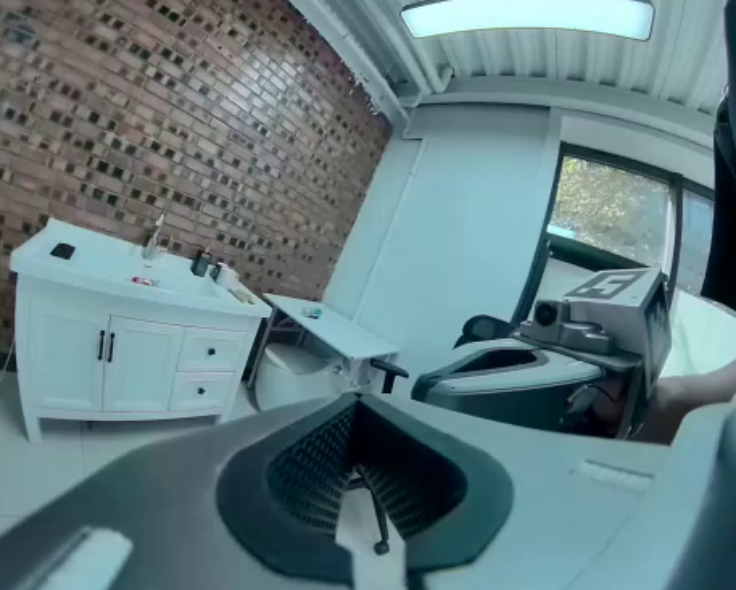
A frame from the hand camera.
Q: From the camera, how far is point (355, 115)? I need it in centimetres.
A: 156.1 cm
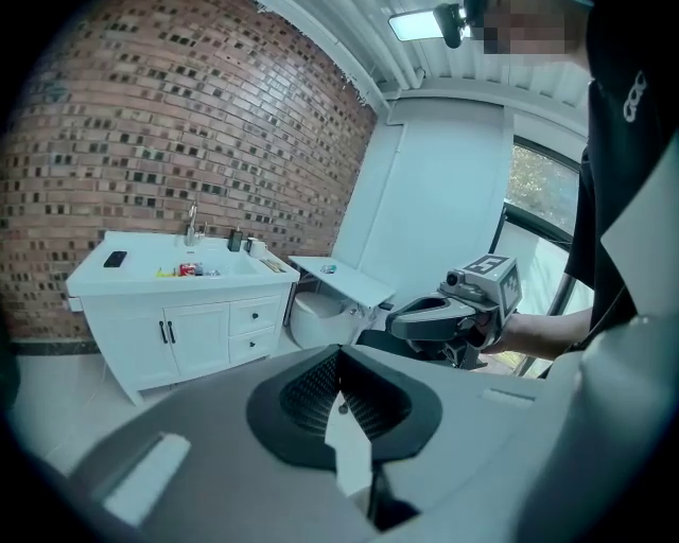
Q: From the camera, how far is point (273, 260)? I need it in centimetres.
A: 96.2 cm
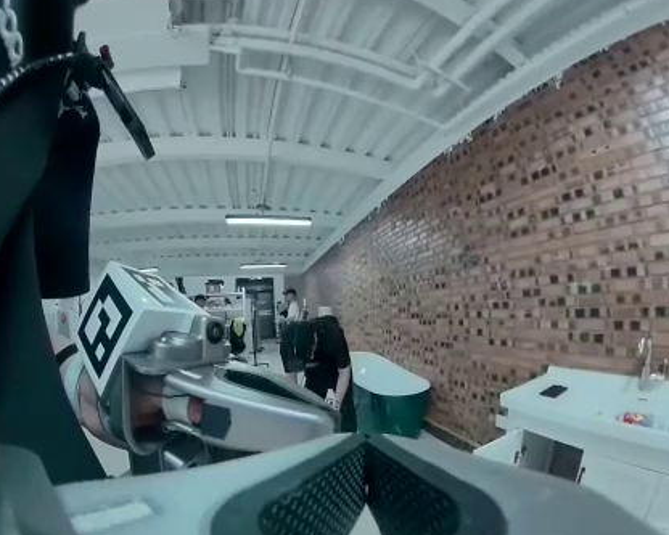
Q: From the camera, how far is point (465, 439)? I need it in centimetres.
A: 138.7 cm
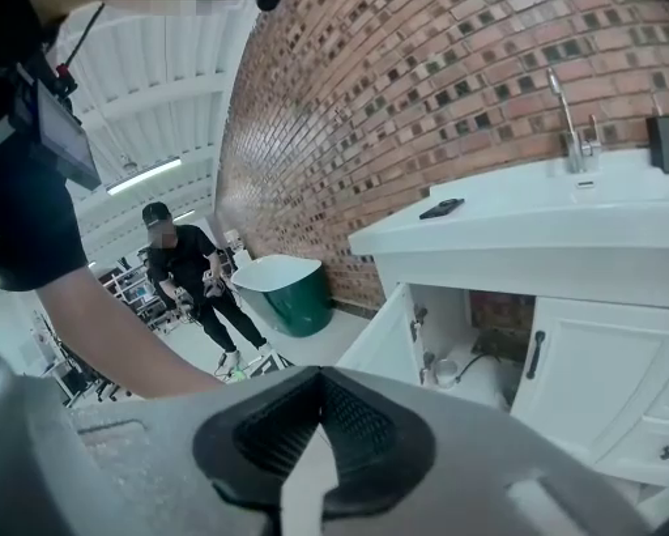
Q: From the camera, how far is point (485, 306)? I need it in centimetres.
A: 76.1 cm
